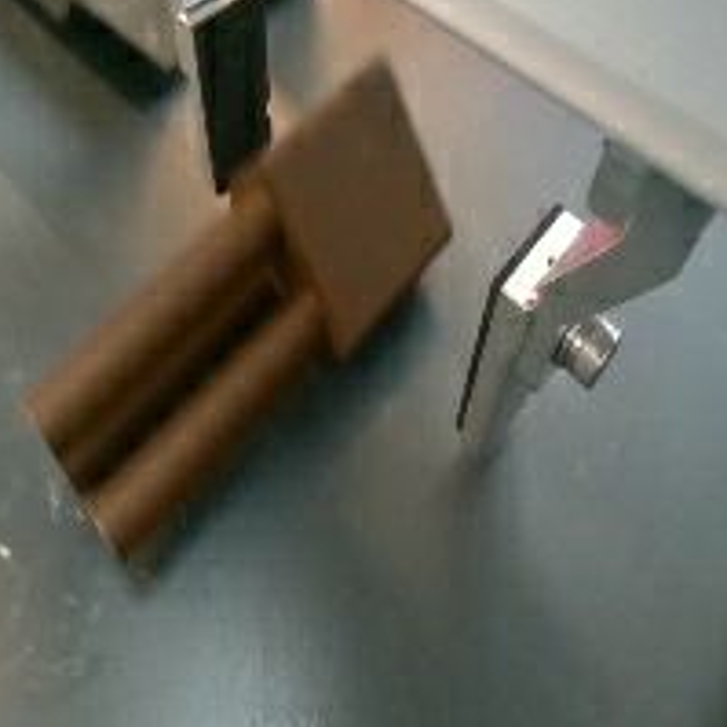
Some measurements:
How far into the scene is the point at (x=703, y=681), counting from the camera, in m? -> roughly 0.119 metres
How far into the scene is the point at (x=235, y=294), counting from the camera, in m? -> roughly 0.125 metres
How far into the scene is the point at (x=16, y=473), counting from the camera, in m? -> roughly 0.131 metres
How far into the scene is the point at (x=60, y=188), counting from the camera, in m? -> roughly 0.175 metres
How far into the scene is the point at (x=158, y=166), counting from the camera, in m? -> roughly 0.181 metres
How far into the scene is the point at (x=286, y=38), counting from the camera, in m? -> roughly 0.213 metres
